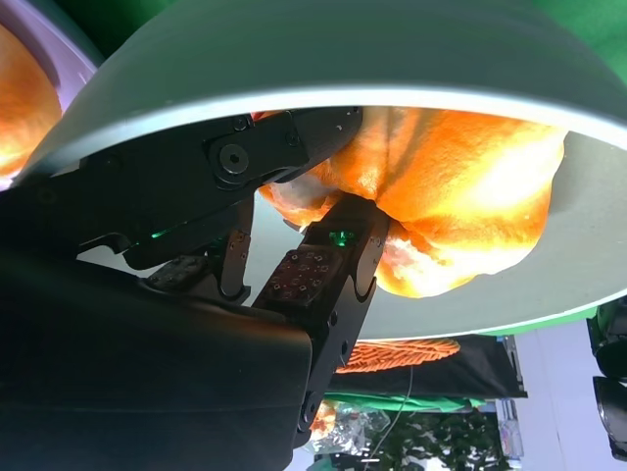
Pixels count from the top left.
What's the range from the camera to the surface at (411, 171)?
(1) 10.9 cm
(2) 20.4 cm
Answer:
1
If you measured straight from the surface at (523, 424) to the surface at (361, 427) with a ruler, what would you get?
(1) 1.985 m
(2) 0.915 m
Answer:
1
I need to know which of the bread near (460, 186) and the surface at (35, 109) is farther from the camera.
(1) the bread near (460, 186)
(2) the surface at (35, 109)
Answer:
2
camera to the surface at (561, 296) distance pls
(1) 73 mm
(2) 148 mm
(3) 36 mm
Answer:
2
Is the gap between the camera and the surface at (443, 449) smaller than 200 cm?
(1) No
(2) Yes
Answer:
1
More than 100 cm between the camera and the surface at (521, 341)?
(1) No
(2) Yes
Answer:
2
